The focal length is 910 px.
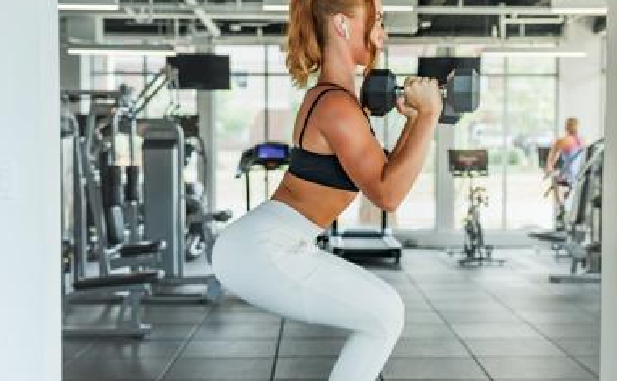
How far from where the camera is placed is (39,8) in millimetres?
2746

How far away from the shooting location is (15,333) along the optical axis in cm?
277

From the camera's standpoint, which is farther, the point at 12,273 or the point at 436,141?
the point at 436,141

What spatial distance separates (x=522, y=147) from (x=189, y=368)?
407 inches

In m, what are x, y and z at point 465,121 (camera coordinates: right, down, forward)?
(2.52, -1.10, 14.45)

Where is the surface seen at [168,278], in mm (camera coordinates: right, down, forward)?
(-1218, 769, 7982)

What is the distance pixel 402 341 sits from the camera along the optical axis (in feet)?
19.6

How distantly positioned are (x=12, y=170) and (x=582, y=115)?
486 inches

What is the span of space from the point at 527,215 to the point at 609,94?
12085 mm

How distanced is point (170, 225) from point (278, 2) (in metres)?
2.63

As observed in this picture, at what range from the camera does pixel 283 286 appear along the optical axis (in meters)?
2.52

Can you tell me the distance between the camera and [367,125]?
8.27ft

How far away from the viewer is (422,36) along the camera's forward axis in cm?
1452

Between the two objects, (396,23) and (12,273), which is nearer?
(12,273)

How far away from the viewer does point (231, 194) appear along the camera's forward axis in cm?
1588

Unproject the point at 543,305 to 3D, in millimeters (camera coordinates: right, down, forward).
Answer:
(1979, 973, 7578)

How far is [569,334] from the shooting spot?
244 inches

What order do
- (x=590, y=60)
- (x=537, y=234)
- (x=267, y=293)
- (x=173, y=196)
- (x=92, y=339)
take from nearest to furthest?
(x=267, y=293), (x=92, y=339), (x=173, y=196), (x=537, y=234), (x=590, y=60)

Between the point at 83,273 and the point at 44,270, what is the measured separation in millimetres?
4900

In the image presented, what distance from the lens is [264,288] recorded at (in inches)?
99.7

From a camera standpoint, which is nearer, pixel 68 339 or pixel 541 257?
pixel 68 339

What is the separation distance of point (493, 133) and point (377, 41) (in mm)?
12170

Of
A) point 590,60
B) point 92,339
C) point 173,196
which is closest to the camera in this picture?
point 92,339
